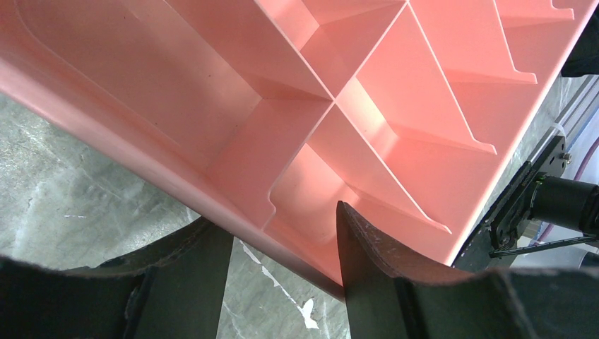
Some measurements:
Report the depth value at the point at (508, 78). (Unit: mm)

202

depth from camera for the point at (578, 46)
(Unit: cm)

38.9

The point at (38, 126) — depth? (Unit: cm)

12.8

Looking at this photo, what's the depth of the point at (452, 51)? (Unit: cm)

20.8

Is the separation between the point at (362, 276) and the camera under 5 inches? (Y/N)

Y

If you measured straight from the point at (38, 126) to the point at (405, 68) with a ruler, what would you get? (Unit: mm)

180

